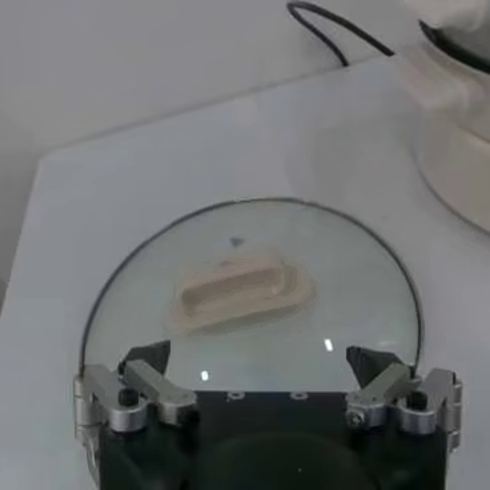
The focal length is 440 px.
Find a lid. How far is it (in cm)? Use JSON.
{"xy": [265, 282], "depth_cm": 33.8}
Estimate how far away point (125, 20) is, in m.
0.519
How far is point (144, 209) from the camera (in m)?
0.485
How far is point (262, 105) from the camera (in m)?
0.583
